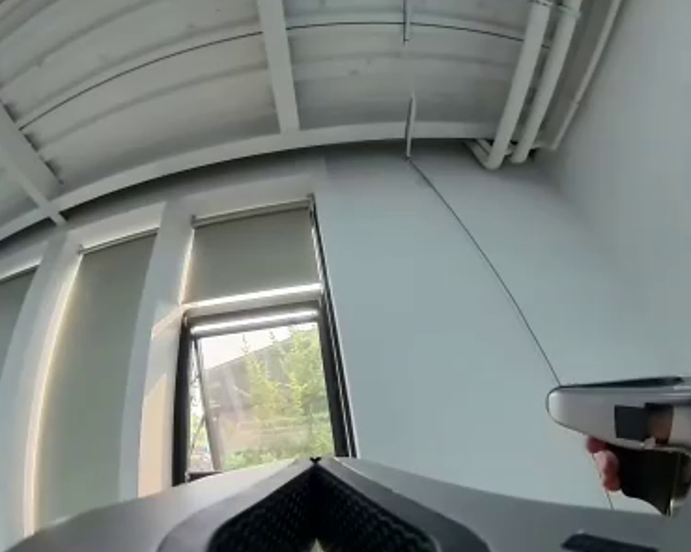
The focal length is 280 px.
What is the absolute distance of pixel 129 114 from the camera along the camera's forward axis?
48.78 inches

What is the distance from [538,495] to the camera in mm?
631

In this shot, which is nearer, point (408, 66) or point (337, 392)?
point (337, 392)

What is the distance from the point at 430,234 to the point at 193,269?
119.9 cm

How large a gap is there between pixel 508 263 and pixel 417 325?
21.23 inches

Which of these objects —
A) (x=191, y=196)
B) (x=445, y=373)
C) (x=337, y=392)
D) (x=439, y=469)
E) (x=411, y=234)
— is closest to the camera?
(x=439, y=469)

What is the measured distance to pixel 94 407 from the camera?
92.6cm

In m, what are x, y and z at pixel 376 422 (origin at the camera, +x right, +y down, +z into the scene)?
(0.100, 0.442, 0.781)

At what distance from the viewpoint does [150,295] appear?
1.041 meters

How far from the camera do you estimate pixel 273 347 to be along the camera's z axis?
1.373 meters

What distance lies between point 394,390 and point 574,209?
148.9cm

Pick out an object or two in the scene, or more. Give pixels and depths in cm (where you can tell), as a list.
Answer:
- grey screen [251,256]: 142.9 cm
- window [258,401]

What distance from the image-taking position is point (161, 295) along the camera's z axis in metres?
1.067

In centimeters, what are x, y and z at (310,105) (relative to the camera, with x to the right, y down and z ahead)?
(-17.5, -95.2, 147.1)

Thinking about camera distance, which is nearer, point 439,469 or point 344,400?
point 439,469

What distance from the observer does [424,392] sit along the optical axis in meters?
0.837

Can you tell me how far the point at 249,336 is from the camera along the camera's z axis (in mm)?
1389

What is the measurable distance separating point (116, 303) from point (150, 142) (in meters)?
0.954
